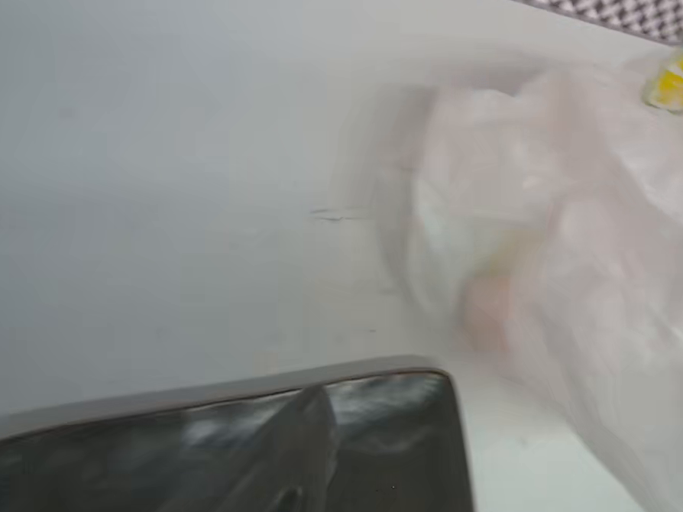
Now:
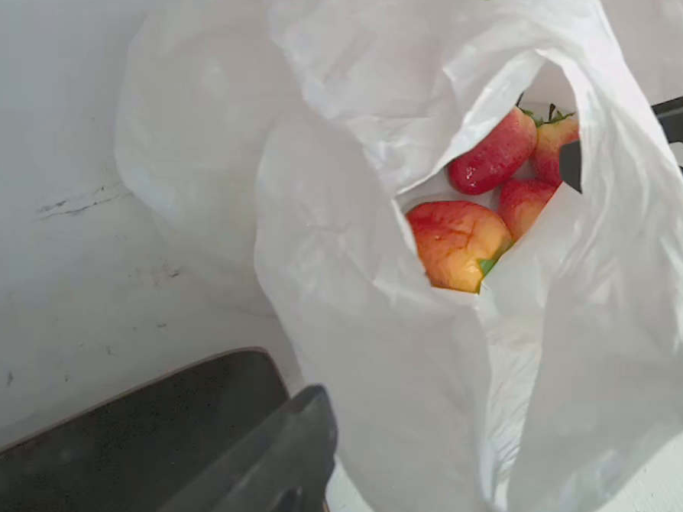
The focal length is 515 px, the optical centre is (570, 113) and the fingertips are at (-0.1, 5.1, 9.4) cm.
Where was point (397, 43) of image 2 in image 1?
out of view
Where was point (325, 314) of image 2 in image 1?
[617, 341]
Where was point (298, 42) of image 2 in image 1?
[630, 155]
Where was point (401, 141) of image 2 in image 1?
out of view
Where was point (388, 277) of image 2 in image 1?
out of view
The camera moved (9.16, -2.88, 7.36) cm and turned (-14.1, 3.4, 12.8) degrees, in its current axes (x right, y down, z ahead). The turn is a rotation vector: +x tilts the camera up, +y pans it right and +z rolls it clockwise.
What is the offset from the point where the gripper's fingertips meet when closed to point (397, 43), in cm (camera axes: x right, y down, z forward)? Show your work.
In image 1: out of view, so can't triangulate
Depth by eye ≈ 15.9 cm
Right of the camera ≈ -5.4 cm
Down from the camera ≈ -2.0 cm
From the fingertips = (right, down, depth) − fingertips = (-5.4, -2.0, 15.9) − (-0.1, 5.1, 9.4) = (-5.3, -7.1, 6.5) cm
Is that point where the fingertips would close? no
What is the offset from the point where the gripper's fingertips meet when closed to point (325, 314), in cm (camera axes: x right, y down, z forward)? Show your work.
In image 1: (617, 341)
Lens distortion: small
With the camera's turn undone = (617, 341) rotated by (14.1, -3.4, -12.8) degrees = (616, 191)
Shift in x = 616 − 325 = 291 px
Pixels from centre = 616 − 570 = 46 px
Depth = (focal length × move right − pixels from centre × move ahead) ÷ shift = (515 × 9.16 − 46 × 7.36) ÷ 291 = (4717.4 − 338.56) ÷ 291 = 4378.84 ÷ 291 = 15.0 cm
Right of the camera ≈ -7.3 cm
Down from the camera ≈ 5.6 cm
From the fingertips = (right, down, depth) − fingertips = (-7.3, 5.6, 15.0) − (-0.1, 5.1, 9.4) = (-7.2, 0.5, 5.6) cm
Is that point where the fingertips would close? no
